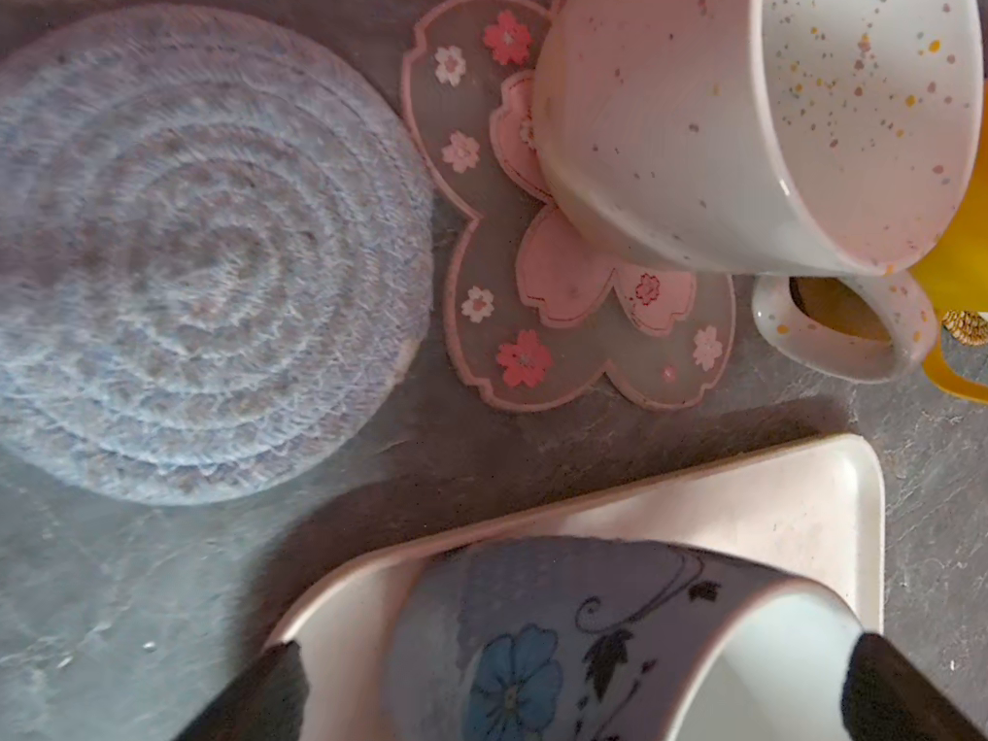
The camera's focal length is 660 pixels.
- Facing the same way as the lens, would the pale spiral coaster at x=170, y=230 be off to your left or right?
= left
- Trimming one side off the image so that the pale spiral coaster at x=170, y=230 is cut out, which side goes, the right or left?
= left
